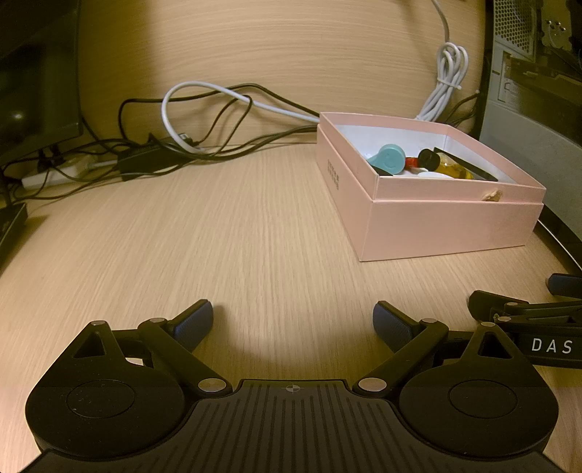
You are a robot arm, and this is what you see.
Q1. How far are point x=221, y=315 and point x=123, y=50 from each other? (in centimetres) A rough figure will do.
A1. Best guess: 42 cm.

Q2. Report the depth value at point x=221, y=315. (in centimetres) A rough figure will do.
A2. Point x=221, y=315 sits about 16 cm away.

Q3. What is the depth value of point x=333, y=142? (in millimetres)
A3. Roughly 249 mm.

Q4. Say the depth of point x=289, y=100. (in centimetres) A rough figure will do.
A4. It's 36 cm away.

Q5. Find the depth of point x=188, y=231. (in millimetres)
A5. The camera is 224 mm from point x=188, y=231.

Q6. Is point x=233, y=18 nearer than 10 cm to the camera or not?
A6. No.

